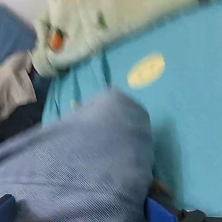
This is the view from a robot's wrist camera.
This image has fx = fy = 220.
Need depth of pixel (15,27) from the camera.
100.5 centimeters
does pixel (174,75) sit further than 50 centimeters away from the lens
no
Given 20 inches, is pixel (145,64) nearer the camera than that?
yes
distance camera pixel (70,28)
52.0 centimeters
